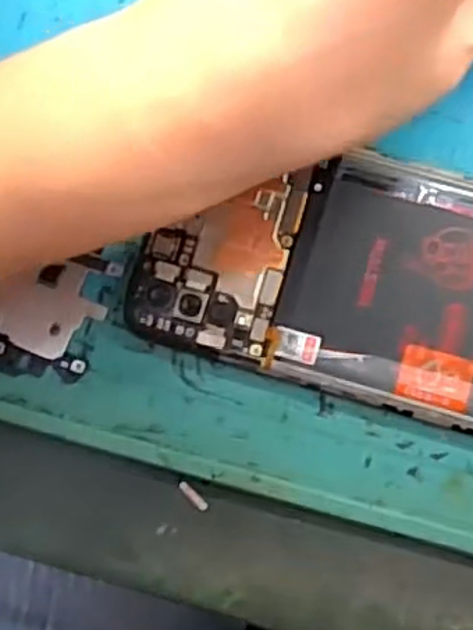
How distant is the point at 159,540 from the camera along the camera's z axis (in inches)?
9.65

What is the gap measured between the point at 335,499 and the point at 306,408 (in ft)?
0.090

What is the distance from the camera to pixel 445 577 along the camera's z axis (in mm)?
239

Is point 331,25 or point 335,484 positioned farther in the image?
point 335,484

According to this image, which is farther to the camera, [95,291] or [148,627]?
[148,627]

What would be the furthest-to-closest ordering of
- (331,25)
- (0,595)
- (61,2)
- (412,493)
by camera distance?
(0,595), (61,2), (412,493), (331,25)

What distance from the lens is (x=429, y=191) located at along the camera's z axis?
246mm

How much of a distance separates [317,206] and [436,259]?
3.8cm

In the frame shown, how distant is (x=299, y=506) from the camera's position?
24.5 centimetres

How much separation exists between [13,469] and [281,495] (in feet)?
0.259

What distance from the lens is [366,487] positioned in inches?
9.55

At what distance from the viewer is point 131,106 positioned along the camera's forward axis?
183mm

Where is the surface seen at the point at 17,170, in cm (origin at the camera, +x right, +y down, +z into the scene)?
(-4.7, -3.2, 18.4)

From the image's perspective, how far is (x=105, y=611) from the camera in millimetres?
482

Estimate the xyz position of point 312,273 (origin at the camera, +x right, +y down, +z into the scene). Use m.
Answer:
(0.022, -0.012, 0.245)

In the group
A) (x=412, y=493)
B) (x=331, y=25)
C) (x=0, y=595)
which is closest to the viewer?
(x=331, y=25)

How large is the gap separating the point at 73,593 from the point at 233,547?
26.1cm

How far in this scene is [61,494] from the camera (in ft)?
0.821

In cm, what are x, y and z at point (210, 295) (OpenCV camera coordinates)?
(-0.7, -0.6, 24.7)

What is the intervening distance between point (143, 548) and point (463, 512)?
0.301 feet

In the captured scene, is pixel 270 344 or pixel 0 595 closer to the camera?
pixel 270 344

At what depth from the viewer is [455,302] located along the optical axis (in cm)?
24.1

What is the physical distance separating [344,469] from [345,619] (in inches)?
1.61
